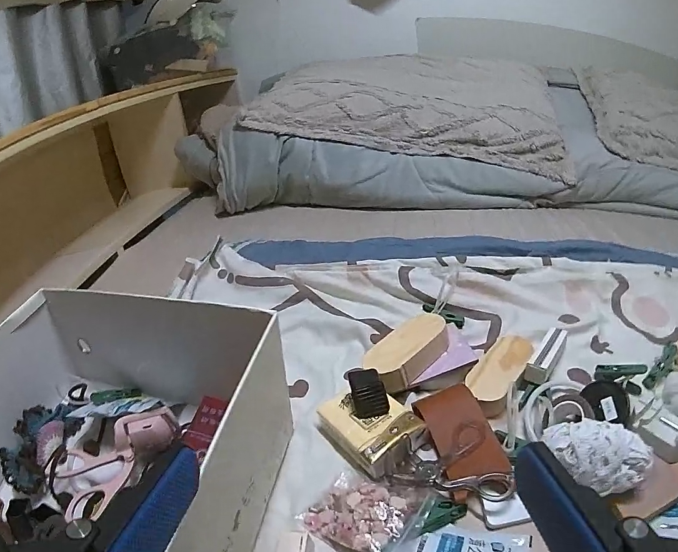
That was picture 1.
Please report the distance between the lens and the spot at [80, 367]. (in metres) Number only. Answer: 0.330
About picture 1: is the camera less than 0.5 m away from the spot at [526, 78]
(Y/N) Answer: N.
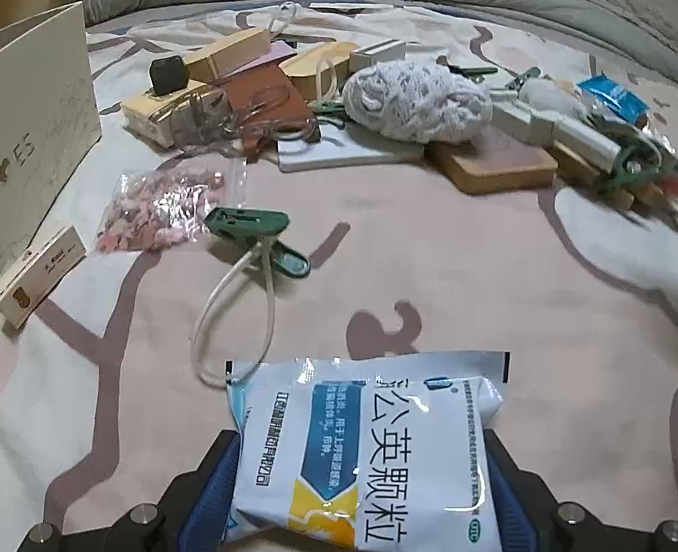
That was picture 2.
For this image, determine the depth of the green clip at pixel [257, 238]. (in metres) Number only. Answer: 0.156
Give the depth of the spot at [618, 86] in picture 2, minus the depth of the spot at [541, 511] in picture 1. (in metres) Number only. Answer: 0.198
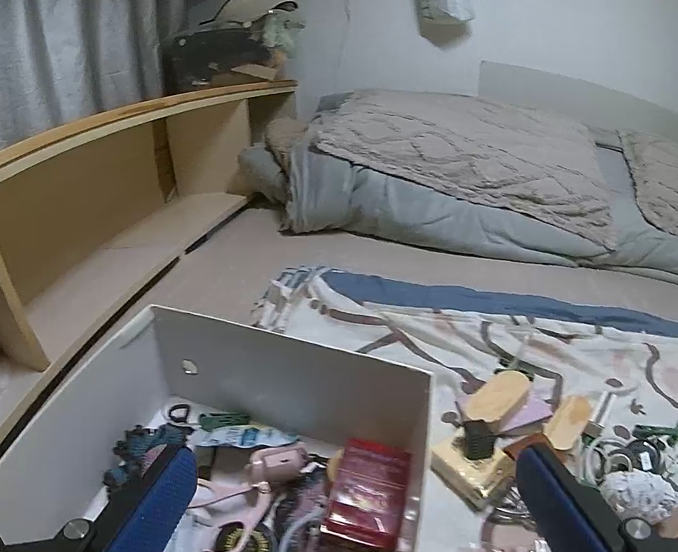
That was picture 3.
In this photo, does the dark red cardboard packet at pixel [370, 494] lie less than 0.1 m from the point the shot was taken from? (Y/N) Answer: N.
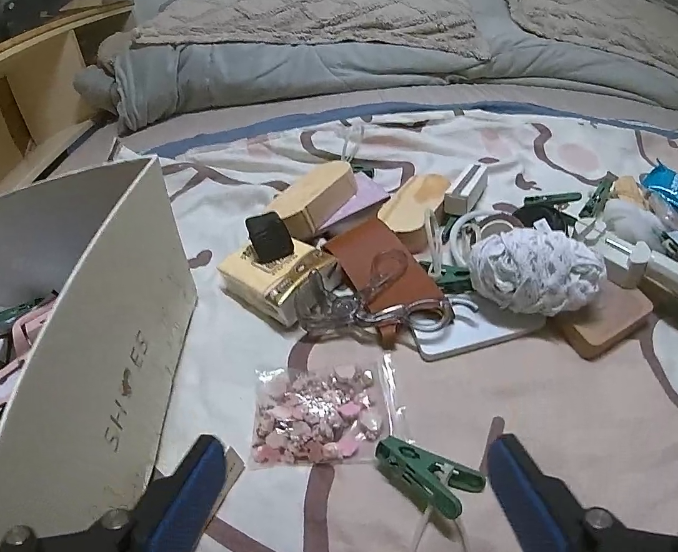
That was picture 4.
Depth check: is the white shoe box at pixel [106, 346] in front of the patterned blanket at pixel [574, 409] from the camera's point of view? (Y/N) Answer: Y.
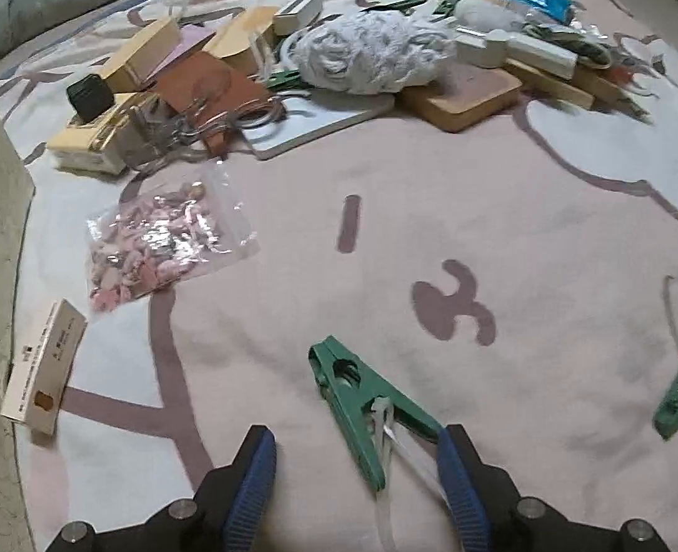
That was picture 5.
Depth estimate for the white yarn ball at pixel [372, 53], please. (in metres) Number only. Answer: 0.170
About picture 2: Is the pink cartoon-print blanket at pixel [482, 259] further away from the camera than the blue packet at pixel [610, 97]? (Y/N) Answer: N.
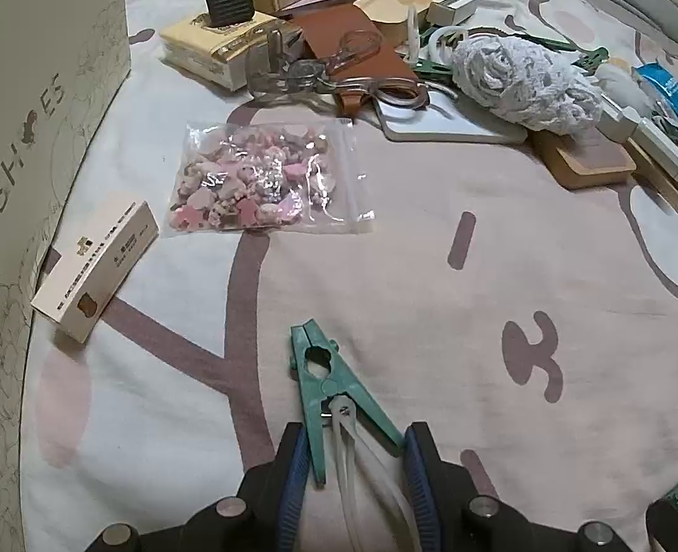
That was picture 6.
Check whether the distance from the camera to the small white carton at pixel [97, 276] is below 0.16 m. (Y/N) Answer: Y.
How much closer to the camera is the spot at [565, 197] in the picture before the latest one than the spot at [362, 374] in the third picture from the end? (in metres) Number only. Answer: 0.034
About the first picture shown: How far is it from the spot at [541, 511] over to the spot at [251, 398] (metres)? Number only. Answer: 0.162
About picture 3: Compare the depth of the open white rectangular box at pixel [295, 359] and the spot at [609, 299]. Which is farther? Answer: spot at [609, 299]
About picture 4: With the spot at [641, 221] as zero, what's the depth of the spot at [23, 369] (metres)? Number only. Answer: -0.139
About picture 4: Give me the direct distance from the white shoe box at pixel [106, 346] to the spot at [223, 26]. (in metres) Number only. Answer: 0.686
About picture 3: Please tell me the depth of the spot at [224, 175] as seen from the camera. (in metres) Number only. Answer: 0.953
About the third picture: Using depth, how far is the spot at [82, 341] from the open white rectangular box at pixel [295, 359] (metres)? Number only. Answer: 0.362
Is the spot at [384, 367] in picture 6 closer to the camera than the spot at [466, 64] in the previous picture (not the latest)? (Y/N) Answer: Y.
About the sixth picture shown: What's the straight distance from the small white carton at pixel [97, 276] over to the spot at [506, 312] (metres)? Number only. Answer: 0.153
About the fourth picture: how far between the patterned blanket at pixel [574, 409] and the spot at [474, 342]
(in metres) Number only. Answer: 0.069
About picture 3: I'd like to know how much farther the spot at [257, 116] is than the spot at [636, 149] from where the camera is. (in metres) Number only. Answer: 0.412
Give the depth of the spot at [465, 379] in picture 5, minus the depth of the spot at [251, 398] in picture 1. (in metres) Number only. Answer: -0.078
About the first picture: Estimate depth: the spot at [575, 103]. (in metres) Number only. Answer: 0.791
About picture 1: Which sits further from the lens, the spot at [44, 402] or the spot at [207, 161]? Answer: spot at [207, 161]
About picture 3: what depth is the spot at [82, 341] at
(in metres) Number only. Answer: 0.455
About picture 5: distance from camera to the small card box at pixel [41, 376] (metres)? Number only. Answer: 0.115
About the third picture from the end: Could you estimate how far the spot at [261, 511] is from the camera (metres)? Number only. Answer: 0.152
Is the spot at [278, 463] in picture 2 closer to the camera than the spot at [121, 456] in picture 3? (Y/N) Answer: Y.
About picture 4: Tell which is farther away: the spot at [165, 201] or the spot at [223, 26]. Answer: spot at [223, 26]
